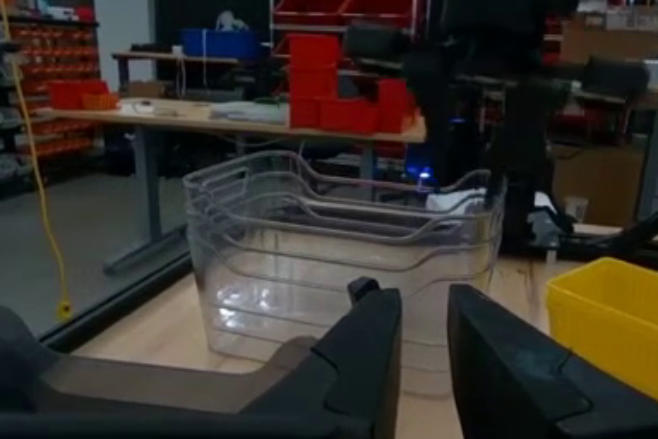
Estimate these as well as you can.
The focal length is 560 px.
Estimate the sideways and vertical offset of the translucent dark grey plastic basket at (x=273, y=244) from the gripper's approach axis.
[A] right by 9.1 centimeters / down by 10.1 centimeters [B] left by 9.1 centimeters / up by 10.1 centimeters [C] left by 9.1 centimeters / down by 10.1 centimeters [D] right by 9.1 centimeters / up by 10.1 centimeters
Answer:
C
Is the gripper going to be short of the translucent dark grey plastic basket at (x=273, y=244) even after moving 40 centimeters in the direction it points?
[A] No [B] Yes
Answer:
A
